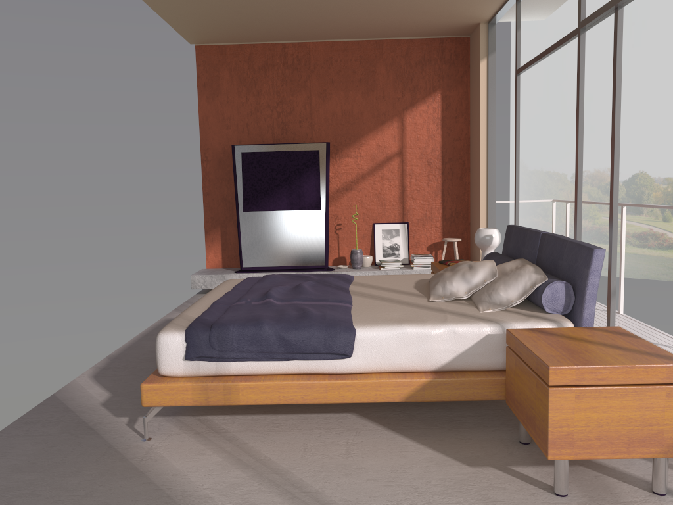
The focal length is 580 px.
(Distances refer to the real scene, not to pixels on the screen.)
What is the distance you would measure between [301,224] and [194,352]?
14.1ft

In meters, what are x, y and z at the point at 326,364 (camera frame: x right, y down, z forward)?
(-0.05, 0.59, 3.05)

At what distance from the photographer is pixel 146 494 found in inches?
98.6

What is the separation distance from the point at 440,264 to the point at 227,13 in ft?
11.4

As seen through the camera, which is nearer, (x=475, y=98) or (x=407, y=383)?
(x=407, y=383)

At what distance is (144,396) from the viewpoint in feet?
9.93

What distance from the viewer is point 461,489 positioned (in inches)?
97.6

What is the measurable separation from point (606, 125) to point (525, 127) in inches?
123

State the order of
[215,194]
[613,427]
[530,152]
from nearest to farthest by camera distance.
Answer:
[613,427] < [215,194] < [530,152]

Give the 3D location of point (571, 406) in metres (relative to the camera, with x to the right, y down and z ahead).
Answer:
(0.93, 0.61, 2.31)

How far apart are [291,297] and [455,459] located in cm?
147

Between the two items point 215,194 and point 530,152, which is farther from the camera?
point 530,152

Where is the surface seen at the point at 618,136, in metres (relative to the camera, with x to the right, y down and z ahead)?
(1.82, -0.75, 3.76)

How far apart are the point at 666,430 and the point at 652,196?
2138cm

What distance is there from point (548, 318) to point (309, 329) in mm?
1267

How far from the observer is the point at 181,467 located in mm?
2747

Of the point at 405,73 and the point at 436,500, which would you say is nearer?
the point at 436,500

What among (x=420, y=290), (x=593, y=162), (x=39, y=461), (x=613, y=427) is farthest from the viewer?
(x=593, y=162)

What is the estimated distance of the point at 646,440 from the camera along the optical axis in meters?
2.32

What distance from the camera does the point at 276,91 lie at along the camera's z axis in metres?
7.47

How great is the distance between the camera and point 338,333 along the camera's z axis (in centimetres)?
300

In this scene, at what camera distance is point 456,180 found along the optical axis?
7558 millimetres

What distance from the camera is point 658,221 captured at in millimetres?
20925
